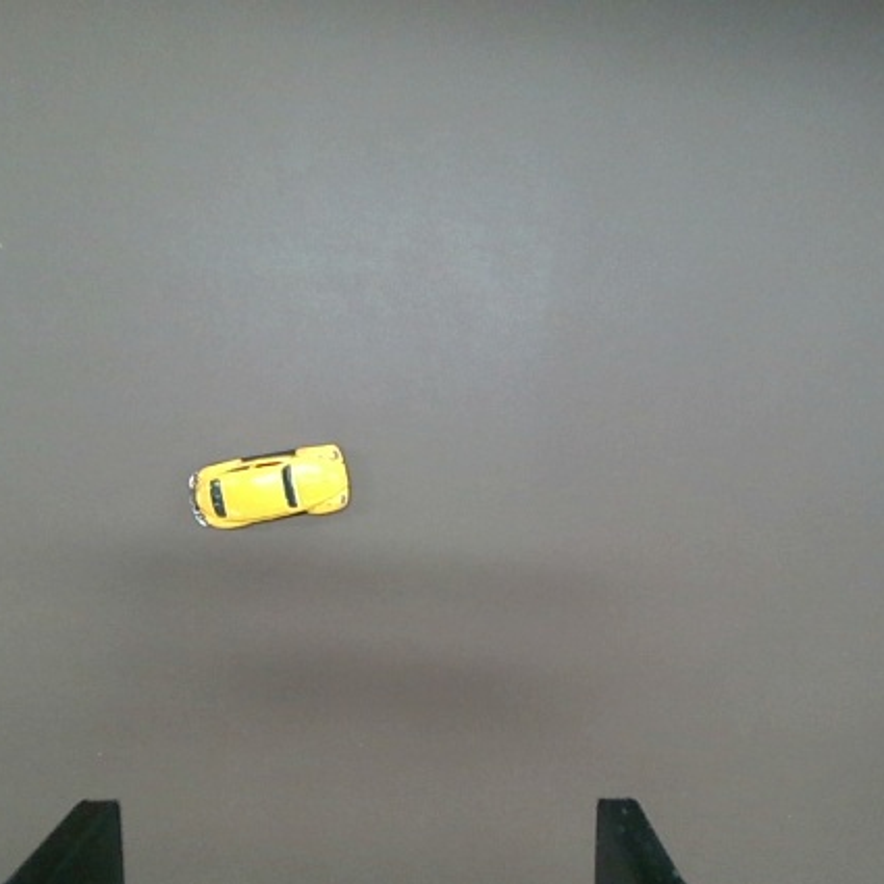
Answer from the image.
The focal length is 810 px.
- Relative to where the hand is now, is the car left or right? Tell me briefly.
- Left, as far as I can tell.
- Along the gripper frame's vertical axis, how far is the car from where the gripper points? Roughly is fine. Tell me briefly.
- Moving 4 centimetres up aligns it.
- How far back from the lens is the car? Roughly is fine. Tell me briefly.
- The camera is 54 centimetres from the car.
